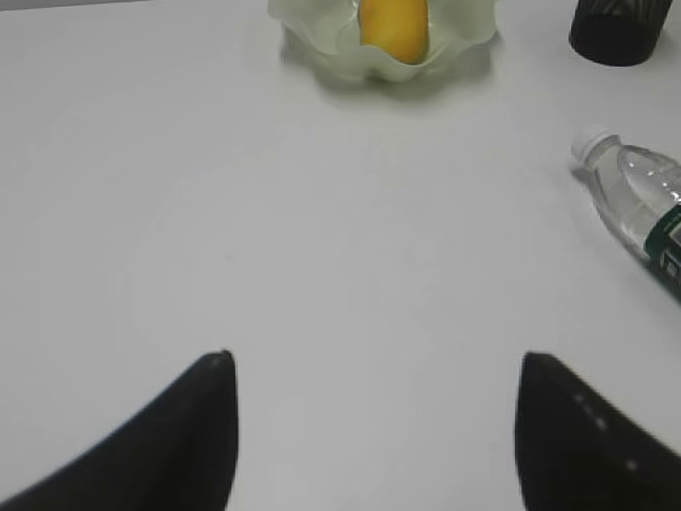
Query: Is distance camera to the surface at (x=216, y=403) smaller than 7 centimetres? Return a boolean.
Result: False
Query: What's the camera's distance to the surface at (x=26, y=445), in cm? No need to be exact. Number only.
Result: 36
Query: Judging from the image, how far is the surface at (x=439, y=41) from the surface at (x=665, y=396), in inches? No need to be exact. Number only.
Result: 15
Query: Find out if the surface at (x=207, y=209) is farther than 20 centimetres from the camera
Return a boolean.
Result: True
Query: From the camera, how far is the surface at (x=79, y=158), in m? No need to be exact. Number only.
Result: 0.51
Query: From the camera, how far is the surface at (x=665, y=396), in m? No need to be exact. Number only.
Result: 0.37
